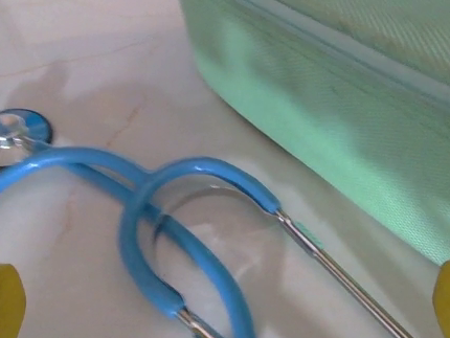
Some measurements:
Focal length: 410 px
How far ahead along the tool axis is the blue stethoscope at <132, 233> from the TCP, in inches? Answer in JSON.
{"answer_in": 2.8}

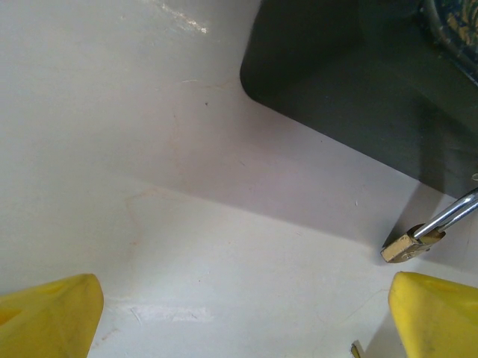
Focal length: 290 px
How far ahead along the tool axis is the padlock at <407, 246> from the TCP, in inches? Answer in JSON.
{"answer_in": 2.6}

